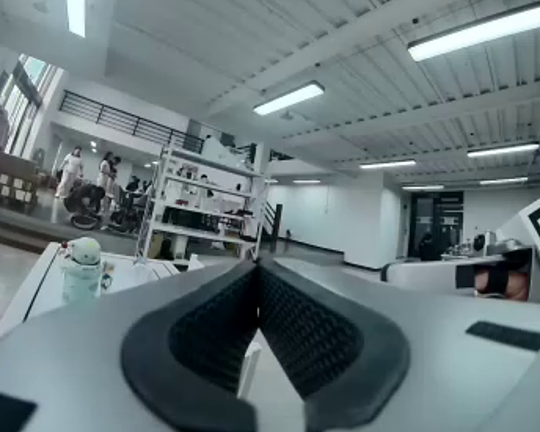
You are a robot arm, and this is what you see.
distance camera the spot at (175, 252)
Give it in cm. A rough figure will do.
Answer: roughly 370 centimeters
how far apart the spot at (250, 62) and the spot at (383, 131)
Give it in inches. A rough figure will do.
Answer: roughly 103 inches
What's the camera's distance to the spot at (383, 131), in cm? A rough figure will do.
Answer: roughly 374 centimeters
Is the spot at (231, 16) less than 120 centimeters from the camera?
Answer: no
